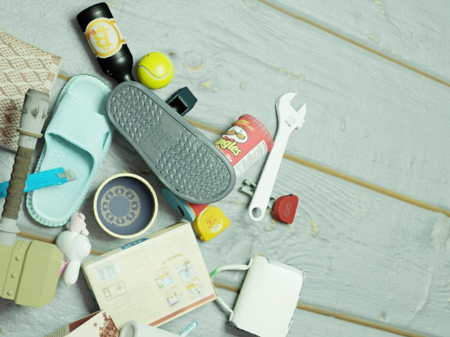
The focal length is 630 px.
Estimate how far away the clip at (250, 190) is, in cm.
122.1
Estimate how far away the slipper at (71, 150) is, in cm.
107.2
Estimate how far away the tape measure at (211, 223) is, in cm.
117.9
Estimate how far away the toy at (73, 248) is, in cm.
107.2
